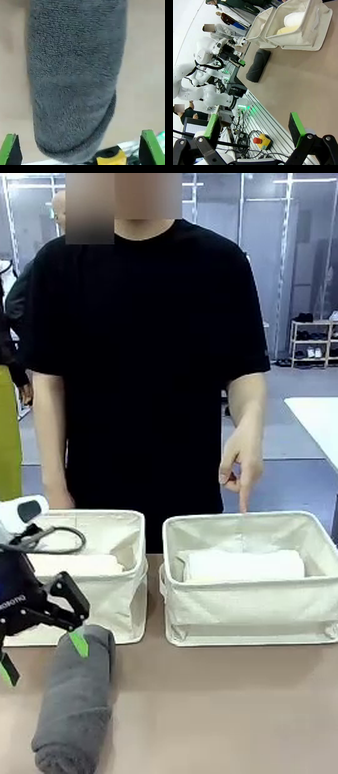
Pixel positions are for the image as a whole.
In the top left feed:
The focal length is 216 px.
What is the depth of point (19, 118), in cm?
25.2
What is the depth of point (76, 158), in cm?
20.7
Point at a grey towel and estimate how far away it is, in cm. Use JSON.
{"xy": [74, 50], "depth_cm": 15.9}
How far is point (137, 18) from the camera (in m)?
0.246
